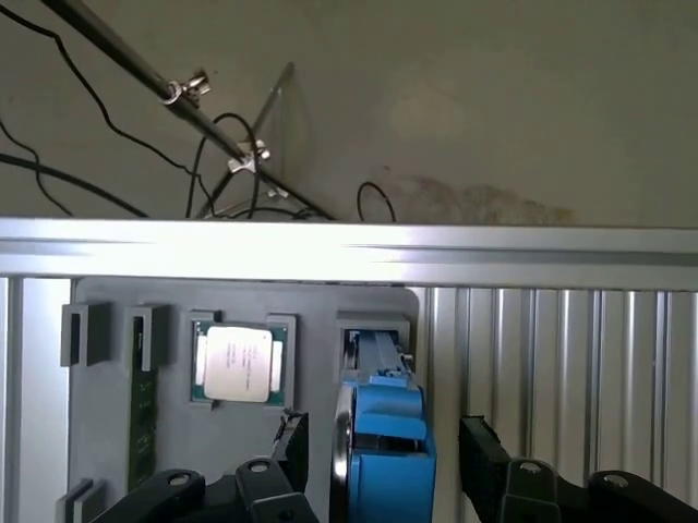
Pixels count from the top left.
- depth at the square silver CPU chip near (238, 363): 24.2 centimetres
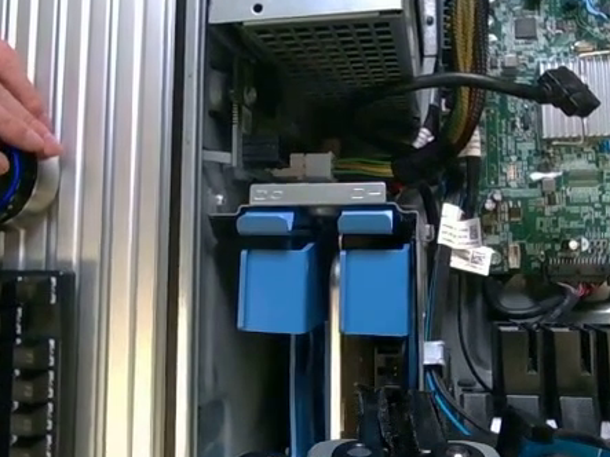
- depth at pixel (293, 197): 17.5 centimetres
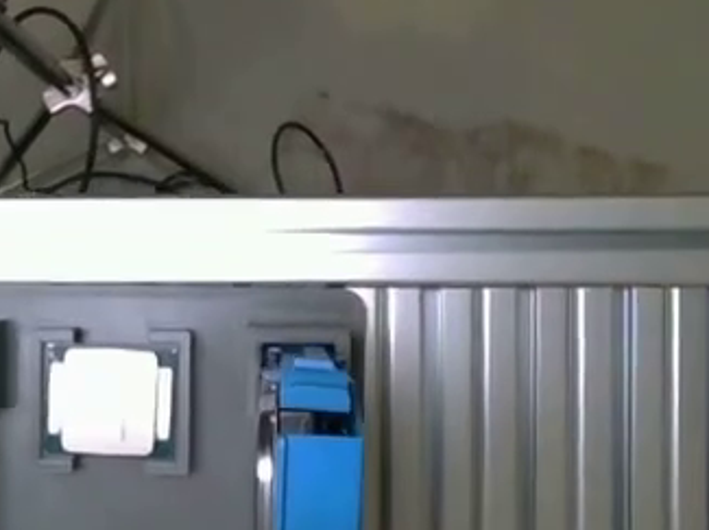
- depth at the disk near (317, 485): 20.1 centimetres
